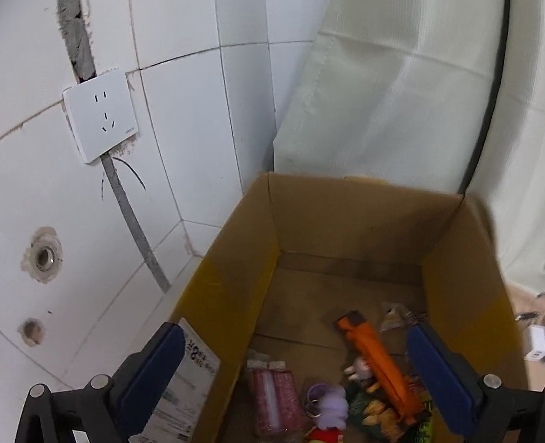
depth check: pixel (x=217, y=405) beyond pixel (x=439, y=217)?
no
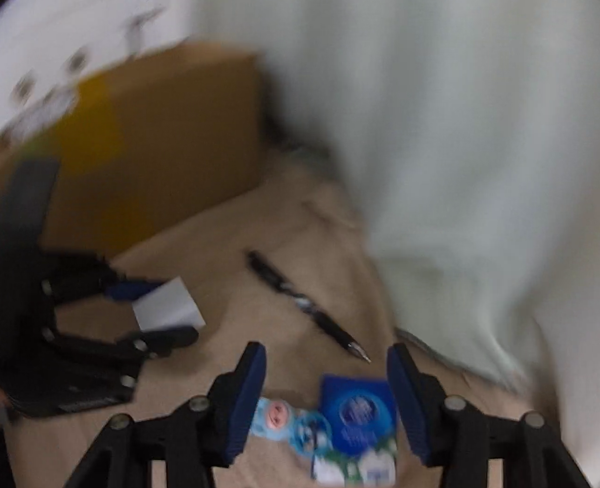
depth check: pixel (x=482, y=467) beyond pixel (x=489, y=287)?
no
